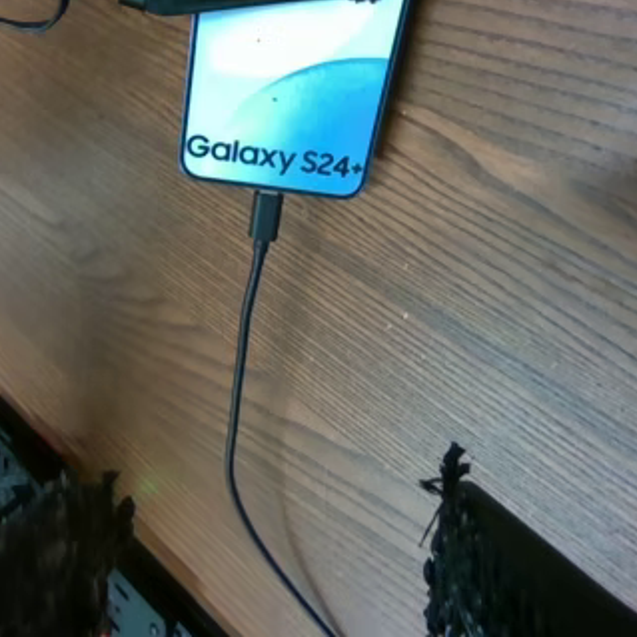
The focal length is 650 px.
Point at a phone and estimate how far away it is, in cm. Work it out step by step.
Position in the image: (292, 60)
Endpoints: (194, 21), (392, 67)
Span in pixels = sqrt((392 - 194)^2 + (67 - 21)^2) = 203 px
True span ≈ 7.9 cm
Depth = focal length * true span / span in pixels = 650 * 7.9 / 203 = 25.3 cm
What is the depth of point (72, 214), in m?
0.430
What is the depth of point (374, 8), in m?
0.244
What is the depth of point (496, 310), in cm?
26.1
